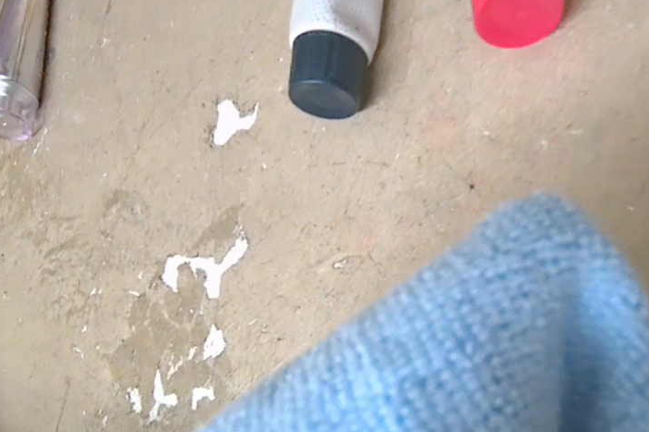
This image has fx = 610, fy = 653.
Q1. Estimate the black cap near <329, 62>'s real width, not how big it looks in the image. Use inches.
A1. 1.1 in

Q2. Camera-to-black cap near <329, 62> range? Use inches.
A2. 8.5 in

